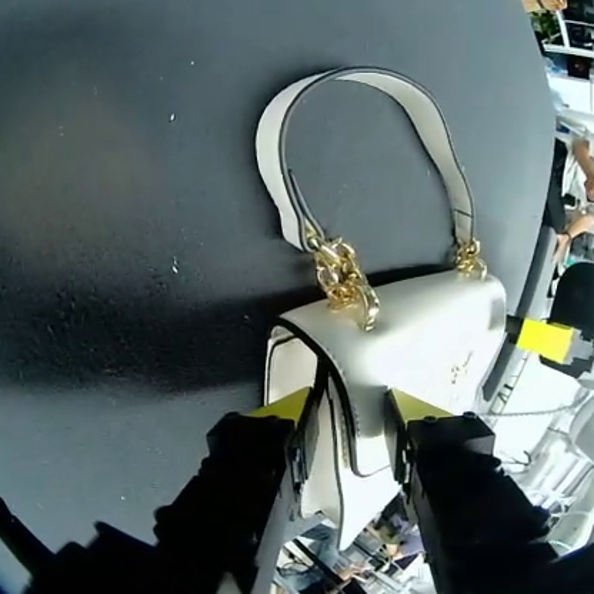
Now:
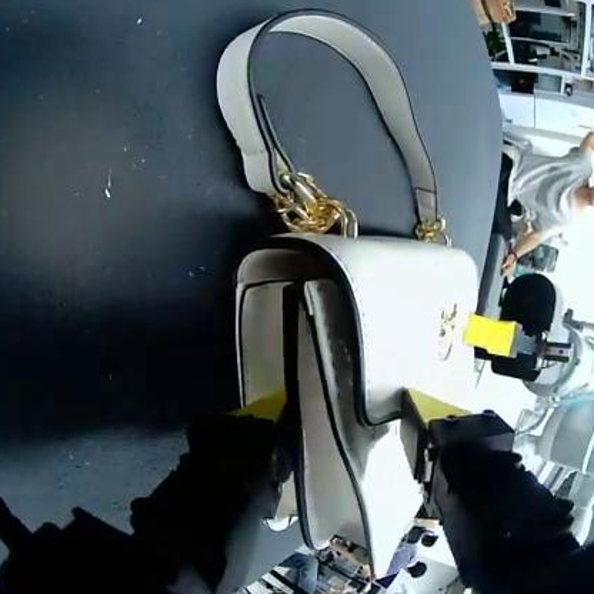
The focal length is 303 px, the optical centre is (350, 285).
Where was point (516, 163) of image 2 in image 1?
[570, 151]
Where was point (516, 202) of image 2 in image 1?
[569, 194]
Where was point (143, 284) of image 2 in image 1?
[201, 326]
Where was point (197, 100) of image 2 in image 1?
[234, 166]
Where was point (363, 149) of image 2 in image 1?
[402, 177]
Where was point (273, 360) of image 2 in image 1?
[309, 379]
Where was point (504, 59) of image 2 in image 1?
[559, 42]
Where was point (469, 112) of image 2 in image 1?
[519, 113]
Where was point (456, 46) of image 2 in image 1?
[504, 46]
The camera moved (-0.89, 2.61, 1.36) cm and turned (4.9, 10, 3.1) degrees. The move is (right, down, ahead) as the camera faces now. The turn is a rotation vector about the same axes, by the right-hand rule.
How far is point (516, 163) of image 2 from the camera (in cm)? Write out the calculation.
In image 1: (570, 151)
Lens distortion: too large to triangulate
Depth ≈ 136.9 cm
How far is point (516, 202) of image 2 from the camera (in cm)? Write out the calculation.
In image 1: (569, 194)
Lens distortion: too large to triangulate
Depth ≈ 140.0 cm
